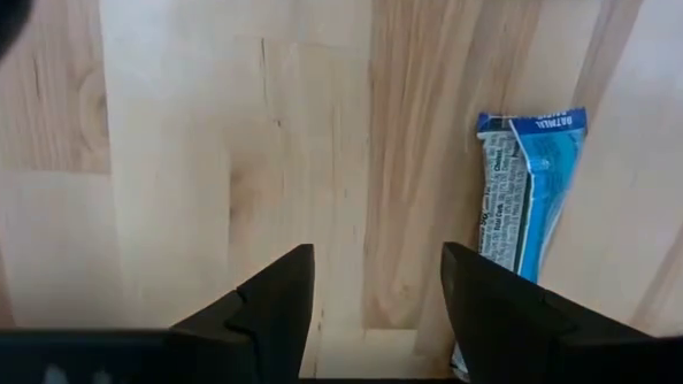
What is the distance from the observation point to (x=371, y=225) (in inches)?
6.61

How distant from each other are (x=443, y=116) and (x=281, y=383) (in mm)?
119

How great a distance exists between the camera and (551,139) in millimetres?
139

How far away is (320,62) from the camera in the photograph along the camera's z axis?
14.2cm

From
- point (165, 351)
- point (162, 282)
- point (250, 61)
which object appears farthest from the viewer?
point (162, 282)

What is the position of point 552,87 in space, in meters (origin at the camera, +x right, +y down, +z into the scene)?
(0.088, -0.044, 0.154)

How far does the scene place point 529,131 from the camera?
0.139m

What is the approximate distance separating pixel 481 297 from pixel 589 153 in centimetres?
12.6

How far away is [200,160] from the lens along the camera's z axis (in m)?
0.150

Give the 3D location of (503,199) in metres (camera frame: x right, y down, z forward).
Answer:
(0.063, 0.003, 0.143)

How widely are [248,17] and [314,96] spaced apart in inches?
1.41

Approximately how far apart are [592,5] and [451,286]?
0.426ft

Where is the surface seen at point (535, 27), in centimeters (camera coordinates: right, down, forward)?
(7.6, -6.5, 14.5)

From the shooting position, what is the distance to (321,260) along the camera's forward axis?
0.562 ft

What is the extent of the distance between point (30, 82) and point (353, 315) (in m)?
0.163

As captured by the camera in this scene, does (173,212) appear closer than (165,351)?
No

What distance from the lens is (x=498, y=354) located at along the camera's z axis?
7.3 centimetres

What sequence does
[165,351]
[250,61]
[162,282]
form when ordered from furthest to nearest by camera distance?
[162,282] > [250,61] > [165,351]

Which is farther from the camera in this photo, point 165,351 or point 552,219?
point 552,219

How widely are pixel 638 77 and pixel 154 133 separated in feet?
0.660

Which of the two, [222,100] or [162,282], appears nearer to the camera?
[222,100]

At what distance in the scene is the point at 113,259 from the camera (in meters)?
0.160

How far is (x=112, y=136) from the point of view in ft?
0.469
